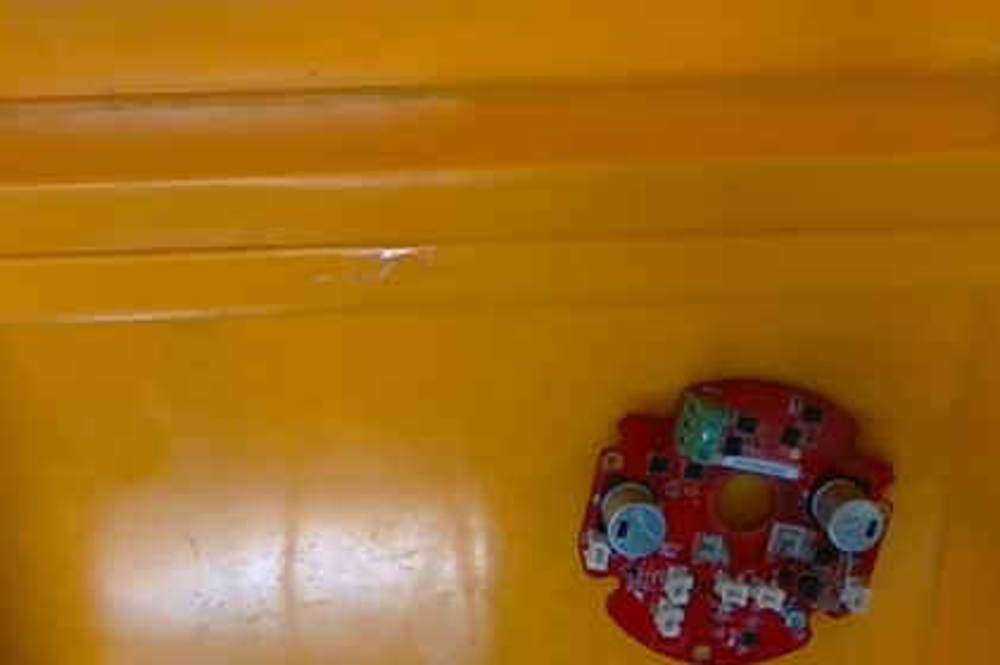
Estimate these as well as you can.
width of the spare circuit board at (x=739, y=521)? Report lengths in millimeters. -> About 89 millimeters
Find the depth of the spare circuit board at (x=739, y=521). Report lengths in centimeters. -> About 28 centimeters
